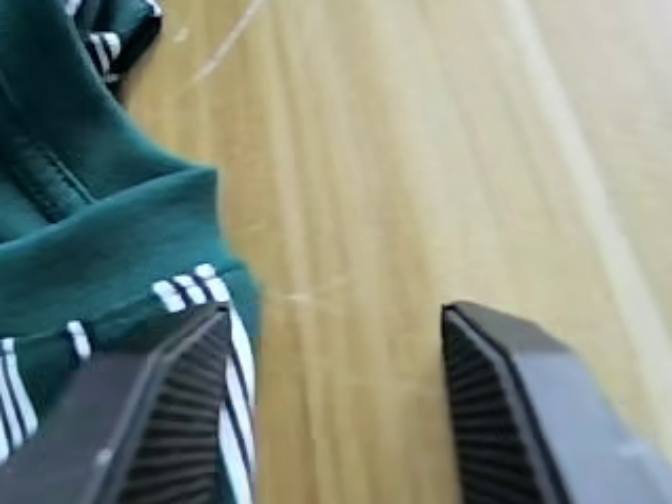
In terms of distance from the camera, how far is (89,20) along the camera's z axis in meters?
0.16

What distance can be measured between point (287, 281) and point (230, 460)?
0.04m

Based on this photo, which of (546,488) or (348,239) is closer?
(546,488)

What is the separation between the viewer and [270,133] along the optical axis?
0.14 metres

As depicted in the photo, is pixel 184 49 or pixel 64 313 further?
pixel 184 49

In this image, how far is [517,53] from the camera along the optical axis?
0.414ft

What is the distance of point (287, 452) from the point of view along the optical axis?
107 mm

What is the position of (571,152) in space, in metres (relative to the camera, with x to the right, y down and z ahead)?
(0.042, -0.017, 0.113)

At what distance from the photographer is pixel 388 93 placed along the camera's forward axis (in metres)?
0.13

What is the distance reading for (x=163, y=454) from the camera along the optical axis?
0.236ft

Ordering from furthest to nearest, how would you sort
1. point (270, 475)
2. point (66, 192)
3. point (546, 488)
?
point (66, 192)
point (270, 475)
point (546, 488)

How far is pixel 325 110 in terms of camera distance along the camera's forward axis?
140 millimetres

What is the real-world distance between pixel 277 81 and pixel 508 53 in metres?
0.05

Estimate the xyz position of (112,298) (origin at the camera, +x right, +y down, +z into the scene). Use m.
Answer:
(-0.041, 0.008, 0.115)

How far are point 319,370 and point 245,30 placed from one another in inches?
3.65

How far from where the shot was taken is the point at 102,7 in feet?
0.54

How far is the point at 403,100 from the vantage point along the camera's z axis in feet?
0.43

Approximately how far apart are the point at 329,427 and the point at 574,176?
6.0cm

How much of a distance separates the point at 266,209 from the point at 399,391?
0.05m

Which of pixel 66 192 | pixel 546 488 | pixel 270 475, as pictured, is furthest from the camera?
pixel 66 192

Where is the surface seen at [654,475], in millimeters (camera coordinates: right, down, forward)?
(31, 21, 62)
